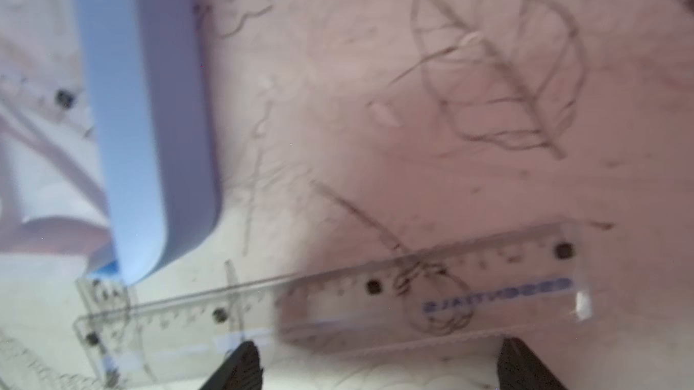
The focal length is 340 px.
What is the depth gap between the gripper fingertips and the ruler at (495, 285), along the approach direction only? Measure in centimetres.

0.8 cm

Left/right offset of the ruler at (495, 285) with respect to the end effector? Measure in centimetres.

right 3.1 cm

